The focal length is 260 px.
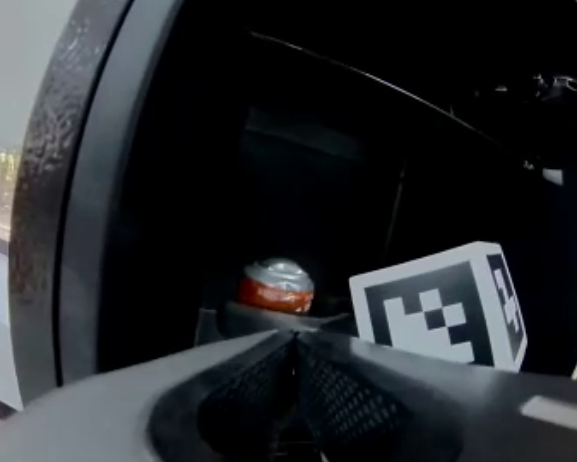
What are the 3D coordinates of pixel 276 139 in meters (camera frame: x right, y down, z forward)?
(-0.018, -0.137, 0.369)

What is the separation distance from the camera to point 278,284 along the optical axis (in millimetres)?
197

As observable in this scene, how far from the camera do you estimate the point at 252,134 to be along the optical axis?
361mm

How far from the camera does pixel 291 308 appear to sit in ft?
0.645

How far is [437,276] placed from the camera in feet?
0.339

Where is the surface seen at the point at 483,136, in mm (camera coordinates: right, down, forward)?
(172, -81, 185)

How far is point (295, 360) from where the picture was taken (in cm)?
10.4

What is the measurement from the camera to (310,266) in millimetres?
412

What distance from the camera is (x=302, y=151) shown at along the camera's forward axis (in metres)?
0.380

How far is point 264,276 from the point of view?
199 mm

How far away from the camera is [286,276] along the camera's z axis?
20.2 cm

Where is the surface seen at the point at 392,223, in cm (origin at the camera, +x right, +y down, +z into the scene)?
(18.0, -1.2, 42.6)
